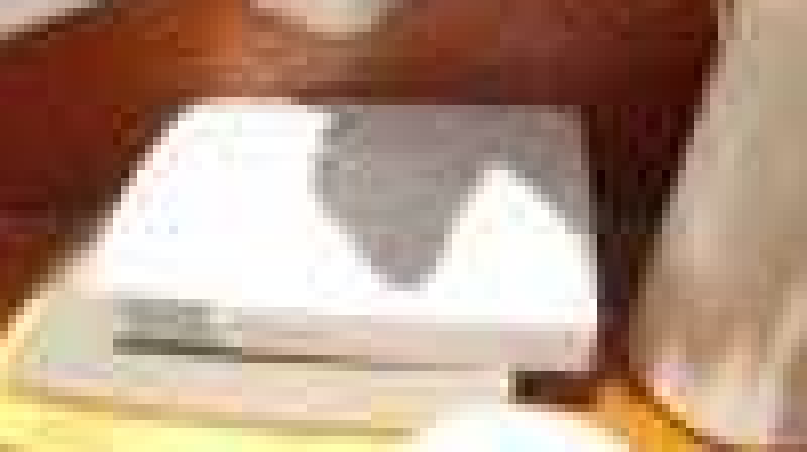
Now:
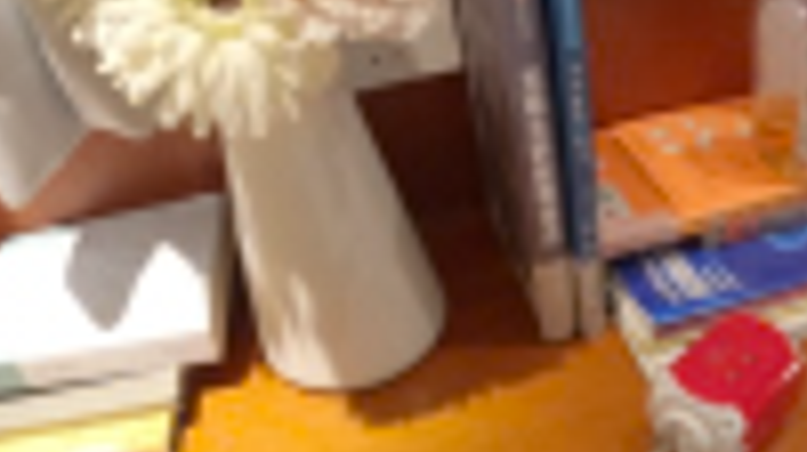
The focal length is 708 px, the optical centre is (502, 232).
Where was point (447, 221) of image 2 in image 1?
out of view
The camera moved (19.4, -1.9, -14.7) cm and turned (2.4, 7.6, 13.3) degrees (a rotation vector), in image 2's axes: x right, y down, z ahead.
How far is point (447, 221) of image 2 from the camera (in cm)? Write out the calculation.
Same point in image 1: out of view, so can't triangulate
Depth ~ 57.3 cm
